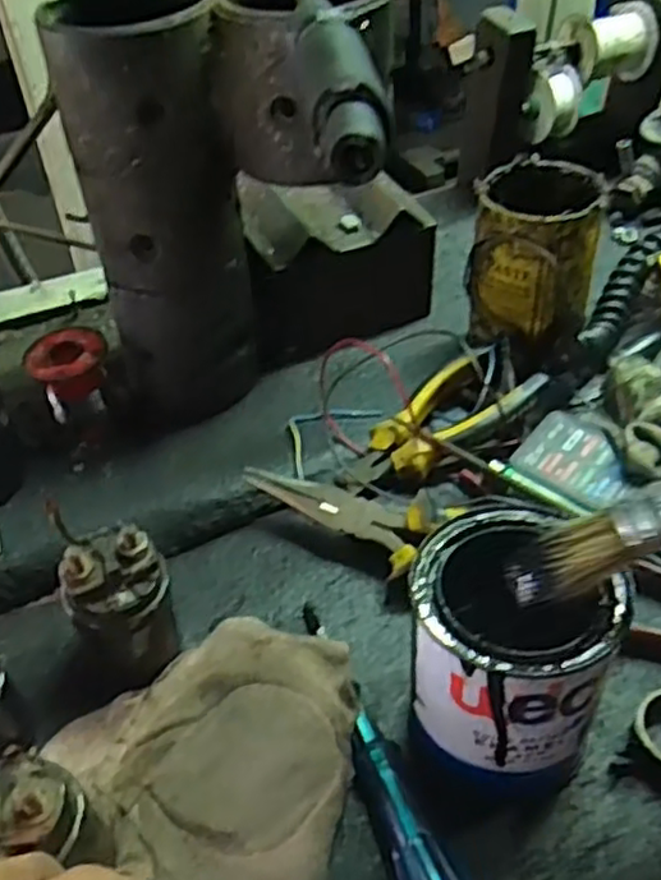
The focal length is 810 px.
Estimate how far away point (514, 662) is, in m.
0.304
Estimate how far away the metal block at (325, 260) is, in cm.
55.9
